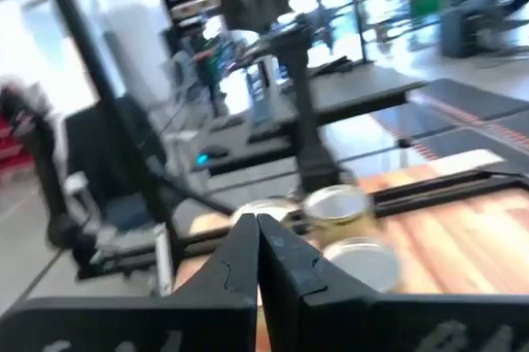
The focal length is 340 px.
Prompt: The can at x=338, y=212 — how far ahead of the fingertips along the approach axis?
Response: Approx. 23.0 centimetres

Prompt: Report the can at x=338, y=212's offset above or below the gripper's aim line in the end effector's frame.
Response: 11.7 centimetres down

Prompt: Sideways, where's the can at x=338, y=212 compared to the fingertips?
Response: 11.0 centimetres to the right

